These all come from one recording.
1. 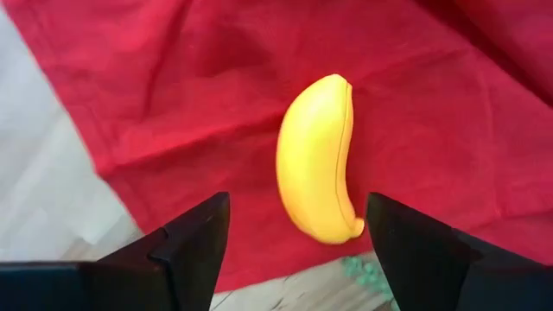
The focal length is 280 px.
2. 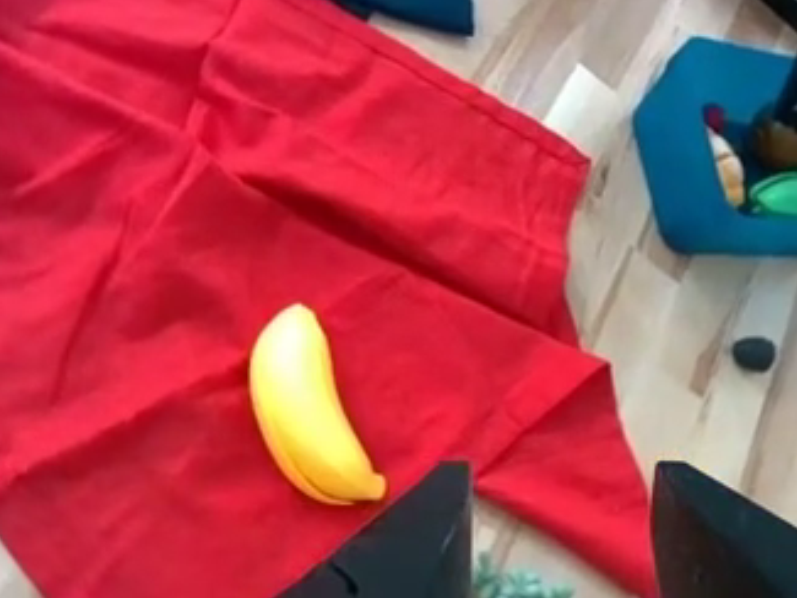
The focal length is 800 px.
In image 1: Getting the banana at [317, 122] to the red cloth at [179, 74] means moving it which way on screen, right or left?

left

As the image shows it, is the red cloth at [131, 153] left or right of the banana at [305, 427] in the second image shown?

left

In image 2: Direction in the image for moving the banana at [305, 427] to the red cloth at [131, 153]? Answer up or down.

up

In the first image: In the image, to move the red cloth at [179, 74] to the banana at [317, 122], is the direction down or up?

down

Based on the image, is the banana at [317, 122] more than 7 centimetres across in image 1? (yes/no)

no

